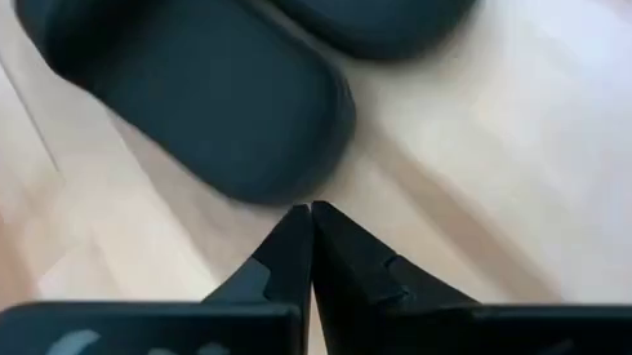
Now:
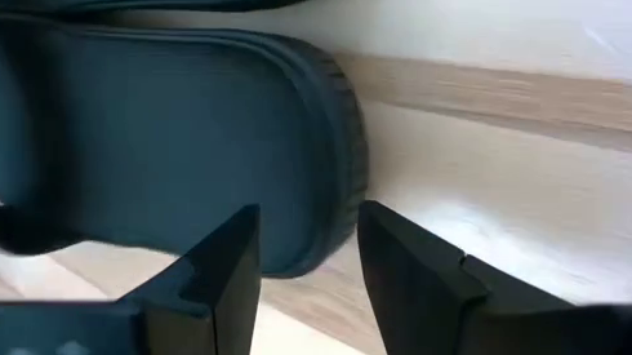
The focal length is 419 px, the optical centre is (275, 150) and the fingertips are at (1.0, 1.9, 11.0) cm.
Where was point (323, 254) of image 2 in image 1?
[252, 204]
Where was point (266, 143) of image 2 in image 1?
[276, 127]
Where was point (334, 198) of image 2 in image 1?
[294, 181]
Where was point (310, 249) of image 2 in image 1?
[249, 199]
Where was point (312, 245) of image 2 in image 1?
[253, 198]
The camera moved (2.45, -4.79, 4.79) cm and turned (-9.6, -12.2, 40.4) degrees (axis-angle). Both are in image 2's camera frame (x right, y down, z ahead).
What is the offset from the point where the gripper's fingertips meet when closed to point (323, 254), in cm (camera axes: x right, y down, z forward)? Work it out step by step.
Same point in image 1: (252, 204)
Lens distortion: small
Without the rotation = (252, 204) rotated by (9.6, 12.2, -40.4) degrees = (352, 111)
Parallax in y = 111 − 254 = -143 px
Pixels from centre = 111 − 150 = -39 px
Depth = (focal length × move down − pixels from centre × move ahead) / parallax = (419 × (-4.79) − (-39) × 4.79) / (-143) = (-2007.01 − (-186.81)) / (-143) = -1820.2 / (-143) = 12.7 cm
Right of the camera = (x − centre x) × depth / focal length = (323 − 275) × 12.7 / 419 = 1.5 cm
Down from the camera = (y − centre y) × depth / focal length = (254 − 150) × 12.7 / 419 = 3.2 cm
Offset = (right, down, depth) − fingertips = (1.5, 3.2, 12.7) − (1.0, 1.9, 11.0) = (0.5, 1.3, 1.7) cm
Is that point where the fingertips would close? no
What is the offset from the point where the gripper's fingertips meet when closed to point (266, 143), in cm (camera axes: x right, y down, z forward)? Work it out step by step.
Same point in image 1: (276, 127)
Lens distortion: small
Without the rotation = (276, 127) rotated by (9.6, 12.2, -40.4) degrees = (320, 34)
Parallax in y = 34 − 143 = -109 px
Pixels from centre = 34 − 150 = -116 px
Depth = (focal length × move down − pixels from centre × move ahead) / parallax = (419 × (-4.79) − (-116) × 4.79) / (-109) = (-2007.01 − (-555.64)) / (-109) = -1451.37 / (-109) = 13.3 cm
Right of the camera = (x − centre x) × depth / focal length = (266 − 275) × 13.3 / 419 = -0.3 cm
Down from the camera = (y − centre y) × depth / focal length = (143 − 150) × 13.3 / 419 = -0.2 cm
Offset = (right, down, depth) − fingertips = (-0.3, -0.2, 13.3) − (1.0, 1.9, 11.0) = (-1.3, -2.1, 2.3) cm
Is that point where the fingertips would close? no
